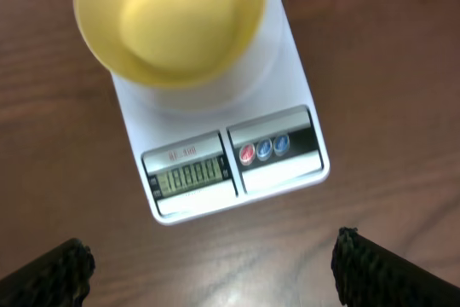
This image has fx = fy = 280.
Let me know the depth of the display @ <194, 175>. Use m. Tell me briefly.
The distance between the lens and the display @ <194, 175> is 0.228 meters.
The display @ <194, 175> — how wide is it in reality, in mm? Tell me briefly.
The span of the display @ <194, 175> from edge to edge is 20 millimeters.
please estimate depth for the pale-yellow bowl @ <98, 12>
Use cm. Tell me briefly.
The depth of the pale-yellow bowl @ <98, 12> is 18.5 centimeters.
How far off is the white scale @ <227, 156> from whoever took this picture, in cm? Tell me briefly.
Along the camera's viewing axis, the white scale @ <227, 156> is 22.6 centimeters out.
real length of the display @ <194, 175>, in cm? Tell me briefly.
Based on the photo, the length of the display @ <194, 175> is estimated at 5.3 centimeters.
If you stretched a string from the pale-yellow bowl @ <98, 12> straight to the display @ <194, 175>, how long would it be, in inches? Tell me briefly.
A straight line from the pale-yellow bowl @ <98, 12> to the display @ <194, 175> would be 5.4 inches long.
